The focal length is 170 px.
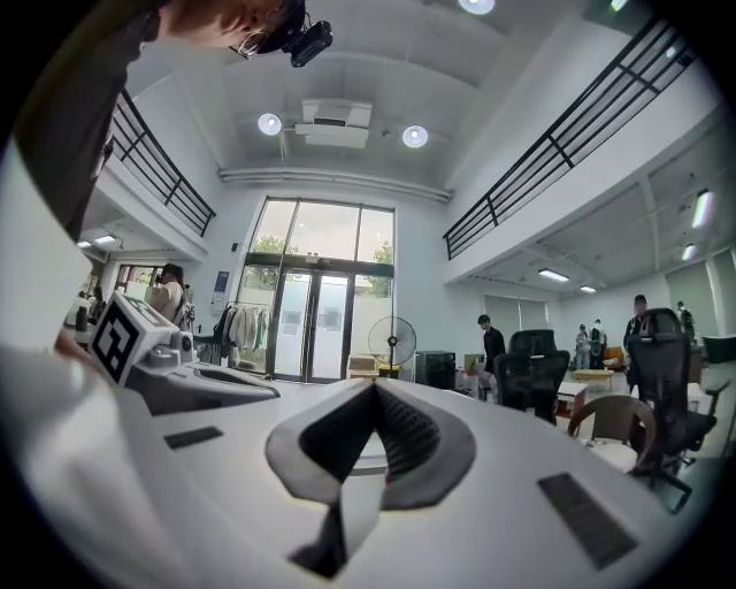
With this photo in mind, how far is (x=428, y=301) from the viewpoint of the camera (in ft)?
12.838

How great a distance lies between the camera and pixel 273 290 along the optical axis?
3585mm

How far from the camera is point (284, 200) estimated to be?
418.7 cm

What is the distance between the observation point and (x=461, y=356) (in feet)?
12.337

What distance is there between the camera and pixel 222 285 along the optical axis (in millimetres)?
3106

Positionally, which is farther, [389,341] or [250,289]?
[250,289]

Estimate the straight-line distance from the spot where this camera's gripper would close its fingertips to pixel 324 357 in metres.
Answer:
3.783

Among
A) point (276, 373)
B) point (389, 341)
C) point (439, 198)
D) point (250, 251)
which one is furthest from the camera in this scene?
point (439, 198)

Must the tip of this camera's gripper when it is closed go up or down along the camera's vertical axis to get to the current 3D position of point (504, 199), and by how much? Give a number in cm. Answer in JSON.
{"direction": "up", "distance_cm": 169.0}

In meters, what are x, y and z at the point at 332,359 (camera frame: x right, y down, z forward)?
(-0.874, 1.443, 3.512)

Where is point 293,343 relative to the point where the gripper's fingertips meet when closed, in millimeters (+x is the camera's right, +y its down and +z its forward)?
(-1696, 1046, 3320)

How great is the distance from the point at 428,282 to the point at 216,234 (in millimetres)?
5334

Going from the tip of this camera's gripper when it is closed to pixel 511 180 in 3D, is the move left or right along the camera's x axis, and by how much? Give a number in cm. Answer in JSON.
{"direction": "right", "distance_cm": 240.2}

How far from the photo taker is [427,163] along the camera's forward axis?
4.297m

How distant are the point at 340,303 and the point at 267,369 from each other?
2174mm

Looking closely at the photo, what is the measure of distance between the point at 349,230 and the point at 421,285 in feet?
7.491

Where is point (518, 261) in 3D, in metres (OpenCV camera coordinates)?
(3.118, -0.650, 3.117)

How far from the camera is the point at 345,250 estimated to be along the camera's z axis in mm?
4147

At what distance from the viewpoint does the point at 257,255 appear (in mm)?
3646

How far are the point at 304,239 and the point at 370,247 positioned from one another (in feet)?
5.478

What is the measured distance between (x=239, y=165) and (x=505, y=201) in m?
6.522

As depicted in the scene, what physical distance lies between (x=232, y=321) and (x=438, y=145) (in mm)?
6293

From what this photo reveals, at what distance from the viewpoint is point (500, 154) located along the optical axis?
2.385 meters

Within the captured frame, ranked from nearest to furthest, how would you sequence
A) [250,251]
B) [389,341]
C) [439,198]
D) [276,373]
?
[389,341], [276,373], [250,251], [439,198]

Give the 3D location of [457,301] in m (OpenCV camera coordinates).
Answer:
(2.052, 0.254, 4.061)

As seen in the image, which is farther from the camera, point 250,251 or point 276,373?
point 250,251
